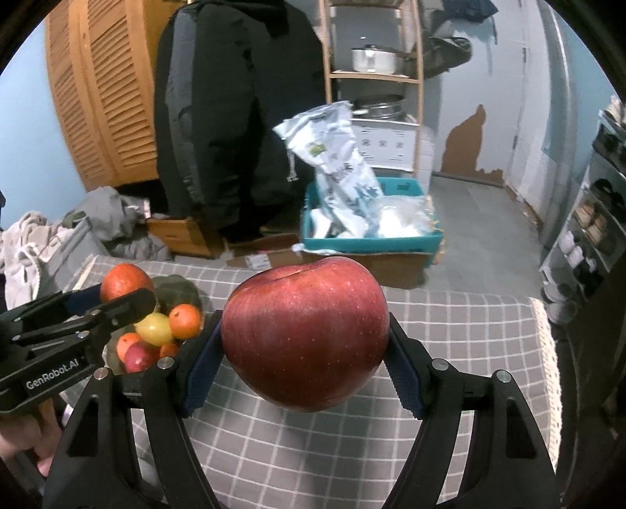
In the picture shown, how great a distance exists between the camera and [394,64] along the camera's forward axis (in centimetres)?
55.8

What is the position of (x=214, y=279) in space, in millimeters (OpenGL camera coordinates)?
(-176, -53, -460)

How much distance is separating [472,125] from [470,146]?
0.508 feet

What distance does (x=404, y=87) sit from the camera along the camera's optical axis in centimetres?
74.9

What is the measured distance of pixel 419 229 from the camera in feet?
1.798

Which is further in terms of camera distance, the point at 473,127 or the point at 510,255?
the point at 473,127

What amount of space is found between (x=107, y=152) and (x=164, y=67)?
497mm

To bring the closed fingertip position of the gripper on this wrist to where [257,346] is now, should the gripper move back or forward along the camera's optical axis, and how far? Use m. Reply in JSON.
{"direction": "back", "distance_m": 0.057}

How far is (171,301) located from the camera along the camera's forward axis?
0.444 meters

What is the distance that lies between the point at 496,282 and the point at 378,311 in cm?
109.0

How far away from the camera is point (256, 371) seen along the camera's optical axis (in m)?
0.074

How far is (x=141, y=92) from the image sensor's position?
0.514 metres

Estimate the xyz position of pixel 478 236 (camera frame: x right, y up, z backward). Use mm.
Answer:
(901, 88, -1001)

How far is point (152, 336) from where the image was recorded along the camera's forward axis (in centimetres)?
34.1

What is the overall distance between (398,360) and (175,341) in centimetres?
40.0

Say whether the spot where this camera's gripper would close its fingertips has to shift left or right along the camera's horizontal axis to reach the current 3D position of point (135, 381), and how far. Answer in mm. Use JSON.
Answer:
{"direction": "left", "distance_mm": 57}

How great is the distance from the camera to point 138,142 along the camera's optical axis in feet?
2.163

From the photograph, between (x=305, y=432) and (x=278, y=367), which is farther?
(x=305, y=432)

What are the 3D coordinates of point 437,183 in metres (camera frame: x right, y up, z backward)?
(0.891, 0.464, -1.379)

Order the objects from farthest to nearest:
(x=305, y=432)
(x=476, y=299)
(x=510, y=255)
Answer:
(x=510, y=255), (x=476, y=299), (x=305, y=432)

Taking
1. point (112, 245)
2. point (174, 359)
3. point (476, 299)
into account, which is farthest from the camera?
point (112, 245)

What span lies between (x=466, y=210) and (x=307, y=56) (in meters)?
1.168

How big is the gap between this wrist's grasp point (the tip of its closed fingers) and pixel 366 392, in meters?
0.256

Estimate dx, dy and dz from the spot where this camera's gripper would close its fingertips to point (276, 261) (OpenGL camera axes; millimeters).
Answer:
(-90, 8, -693)

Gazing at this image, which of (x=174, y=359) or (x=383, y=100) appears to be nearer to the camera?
(x=174, y=359)

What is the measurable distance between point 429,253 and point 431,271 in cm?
40.6

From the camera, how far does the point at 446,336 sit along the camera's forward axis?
0.336 m
